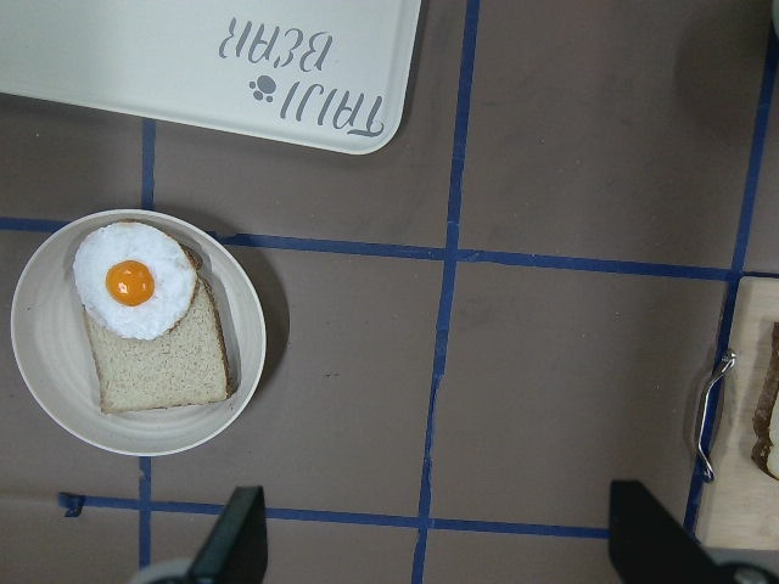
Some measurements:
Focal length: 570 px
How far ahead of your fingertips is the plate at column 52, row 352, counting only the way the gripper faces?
Roughly 0.301m.
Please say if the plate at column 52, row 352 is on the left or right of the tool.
Left.
